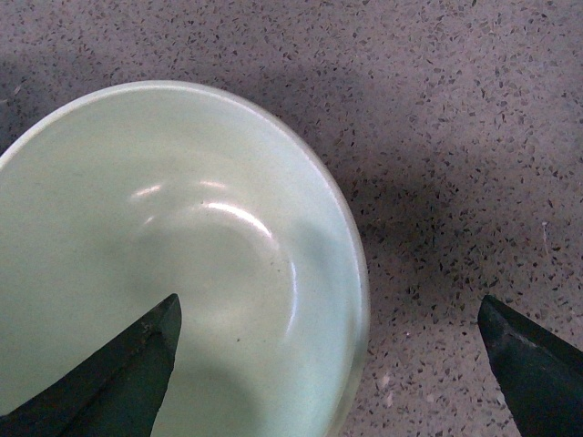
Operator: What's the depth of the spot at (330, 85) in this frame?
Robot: 16.0 cm.
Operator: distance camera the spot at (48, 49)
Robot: 18.4 cm.
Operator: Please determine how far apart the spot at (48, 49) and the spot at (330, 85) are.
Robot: 14.6 cm.
